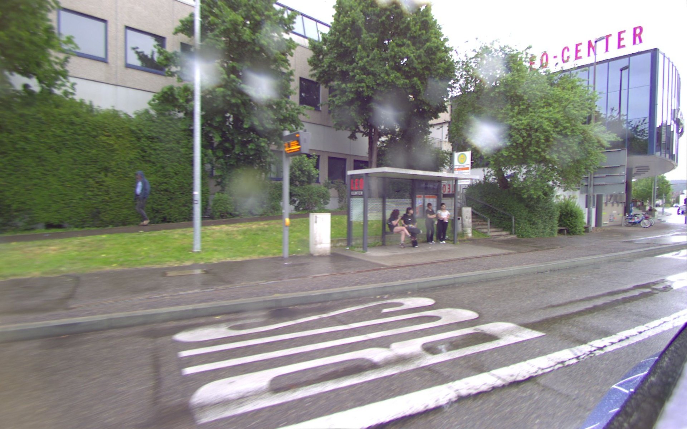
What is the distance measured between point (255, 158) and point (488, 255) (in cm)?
1023

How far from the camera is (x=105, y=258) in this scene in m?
8.03

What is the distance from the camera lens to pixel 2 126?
10680 mm

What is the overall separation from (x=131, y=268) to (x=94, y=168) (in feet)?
20.3

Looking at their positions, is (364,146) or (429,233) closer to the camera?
(429,233)

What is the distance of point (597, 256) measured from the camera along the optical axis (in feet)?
34.0

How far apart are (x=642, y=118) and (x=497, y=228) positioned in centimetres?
1646

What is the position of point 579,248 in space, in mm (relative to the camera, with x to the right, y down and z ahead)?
(8476, 1280, 12517)

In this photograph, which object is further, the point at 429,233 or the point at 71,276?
the point at 429,233

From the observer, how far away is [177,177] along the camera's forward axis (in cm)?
1354

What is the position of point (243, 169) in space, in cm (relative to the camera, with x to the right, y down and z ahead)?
(-433, -179, 1605)

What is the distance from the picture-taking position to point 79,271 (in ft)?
23.4

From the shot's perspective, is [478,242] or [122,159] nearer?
[122,159]

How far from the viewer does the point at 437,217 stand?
1378cm

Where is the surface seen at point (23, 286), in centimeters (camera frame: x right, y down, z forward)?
(-531, 124, 599)

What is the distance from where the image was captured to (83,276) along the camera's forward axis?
267 inches

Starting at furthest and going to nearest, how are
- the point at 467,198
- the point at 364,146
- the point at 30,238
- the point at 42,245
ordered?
1. the point at 364,146
2. the point at 467,198
3. the point at 30,238
4. the point at 42,245

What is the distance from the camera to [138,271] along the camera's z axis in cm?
739

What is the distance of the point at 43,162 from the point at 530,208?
19876 mm

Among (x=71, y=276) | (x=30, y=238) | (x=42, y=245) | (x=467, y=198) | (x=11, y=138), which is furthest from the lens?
(x=467, y=198)

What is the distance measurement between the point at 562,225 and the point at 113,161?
2072 centimetres

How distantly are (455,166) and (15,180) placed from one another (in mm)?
15006

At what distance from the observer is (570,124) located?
50.1 feet
